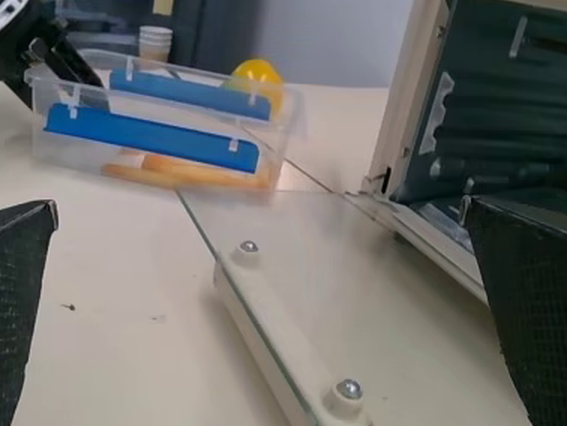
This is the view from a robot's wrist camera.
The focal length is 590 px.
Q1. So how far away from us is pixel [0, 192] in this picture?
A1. 35.3 centimeters

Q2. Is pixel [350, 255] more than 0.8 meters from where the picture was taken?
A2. No

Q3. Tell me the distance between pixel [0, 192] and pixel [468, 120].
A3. 29.9 centimeters

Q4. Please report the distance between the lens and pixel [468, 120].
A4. 38.6 centimeters

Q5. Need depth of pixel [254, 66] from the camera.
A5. 58.0 centimeters

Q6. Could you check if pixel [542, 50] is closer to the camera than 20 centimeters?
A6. No

